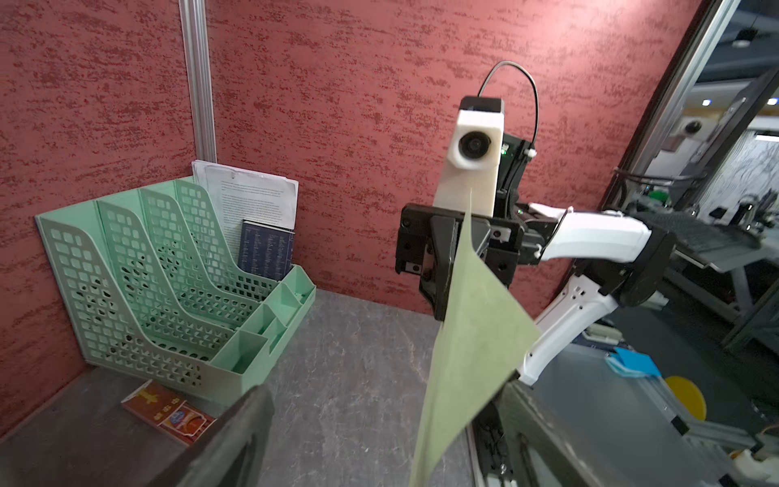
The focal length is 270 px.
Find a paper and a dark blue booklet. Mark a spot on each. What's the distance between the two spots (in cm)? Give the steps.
Paper: pixel (250, 195), depth ≈ 68.1 cm
Dark blue booklet: pixel (266, 240), depth ≈ 69.3 cm
Offset in the image plane ≈ 11.2 cm
Depth offset = 69.3 − 68.1 = 1.2 cm
Straight-line distance = √(offset in the image plane² + depth offset²) = √(11.2² + 1.2²) = 11.3 cm
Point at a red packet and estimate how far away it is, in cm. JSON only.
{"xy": [152, 403], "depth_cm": 45.9}
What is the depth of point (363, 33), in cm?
58.7
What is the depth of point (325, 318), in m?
0.727
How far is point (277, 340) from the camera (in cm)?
62.0
